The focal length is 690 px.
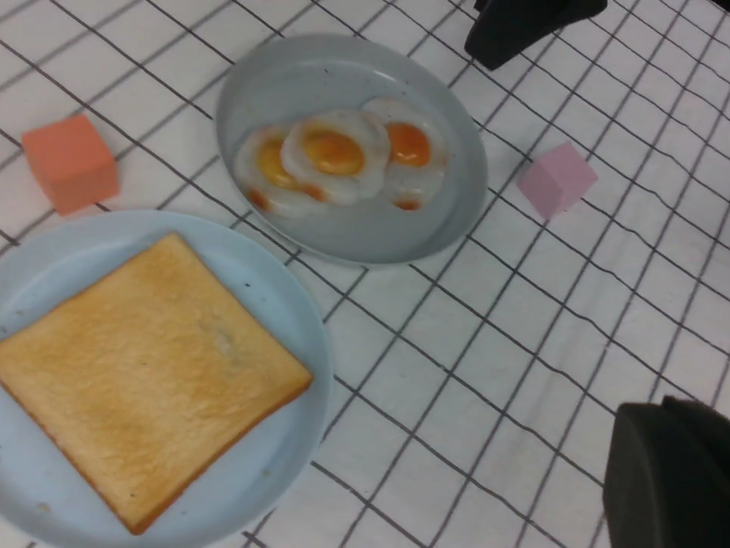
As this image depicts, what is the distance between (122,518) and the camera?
325 millimetres

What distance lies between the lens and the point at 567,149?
497 millimetres

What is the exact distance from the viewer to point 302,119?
0.481 metres

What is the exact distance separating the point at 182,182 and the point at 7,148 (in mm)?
100

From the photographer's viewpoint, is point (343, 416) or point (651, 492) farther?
point (343, 416)

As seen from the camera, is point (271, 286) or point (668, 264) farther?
point (668, 264)

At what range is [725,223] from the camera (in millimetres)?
553

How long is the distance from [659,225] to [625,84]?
0.150 m

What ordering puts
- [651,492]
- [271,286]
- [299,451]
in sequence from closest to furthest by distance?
[651,492] < [299,451] < [271,286]

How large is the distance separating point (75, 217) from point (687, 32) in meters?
0.587

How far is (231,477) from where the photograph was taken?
36.1 cm

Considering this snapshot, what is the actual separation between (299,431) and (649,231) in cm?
32.0

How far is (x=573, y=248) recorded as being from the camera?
0.498 metres

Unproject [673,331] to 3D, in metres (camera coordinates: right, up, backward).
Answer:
(0.221, -0.041, -0.485)

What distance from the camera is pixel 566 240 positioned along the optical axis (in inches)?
19.66

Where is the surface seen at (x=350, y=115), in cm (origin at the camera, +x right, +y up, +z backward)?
(-1.0, 11.1, -48.4)

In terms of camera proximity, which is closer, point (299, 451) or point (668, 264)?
point (299, 451)

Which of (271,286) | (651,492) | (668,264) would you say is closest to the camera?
(651,492)

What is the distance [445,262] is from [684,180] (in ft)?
0.807

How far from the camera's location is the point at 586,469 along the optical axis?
0.330 feet

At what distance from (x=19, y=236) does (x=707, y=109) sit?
0.568m

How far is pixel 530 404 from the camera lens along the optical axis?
0.426 metres

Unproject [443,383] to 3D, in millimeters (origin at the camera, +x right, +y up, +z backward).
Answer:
(48, -67, -418)
